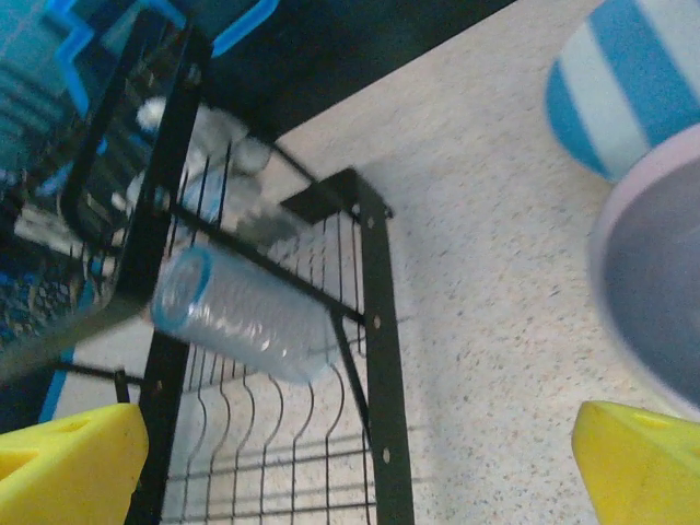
Suppose the lens faces south horizontally: is the blue-grey tumbler seen at (x=241, y=317) more to the west or east of the image centre?
east
If this photo were cropped to just its left half, would most of the blue-grey tumbler seen at (x=241, y=317) survive the crop?
yes
